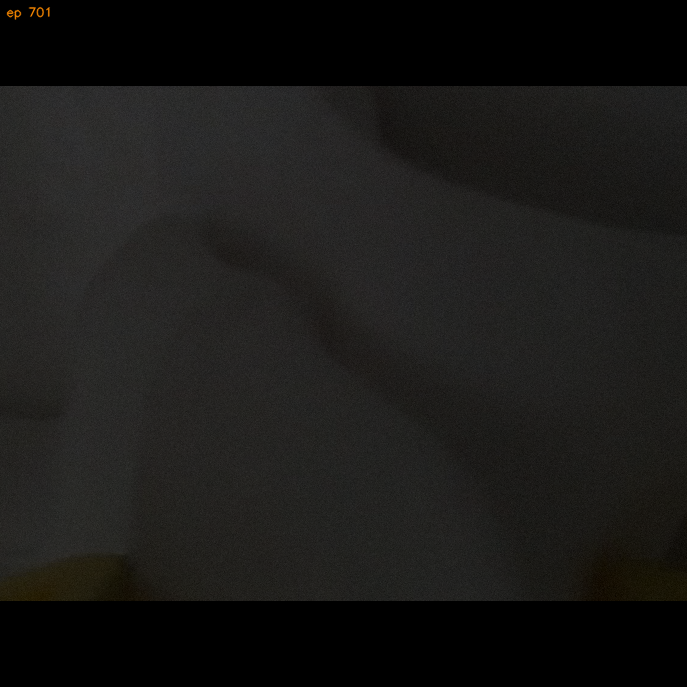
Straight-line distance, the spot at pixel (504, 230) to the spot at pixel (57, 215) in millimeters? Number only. 62
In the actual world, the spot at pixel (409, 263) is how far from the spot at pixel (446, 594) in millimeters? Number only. 29
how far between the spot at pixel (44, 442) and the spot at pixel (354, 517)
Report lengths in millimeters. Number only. 63
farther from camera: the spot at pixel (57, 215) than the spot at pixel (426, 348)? Yes
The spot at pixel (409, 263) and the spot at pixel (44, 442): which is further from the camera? spot at pixel (44, 442)
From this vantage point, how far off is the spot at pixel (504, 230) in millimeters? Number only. 80
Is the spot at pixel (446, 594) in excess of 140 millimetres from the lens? No
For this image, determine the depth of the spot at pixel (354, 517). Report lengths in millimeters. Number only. 76
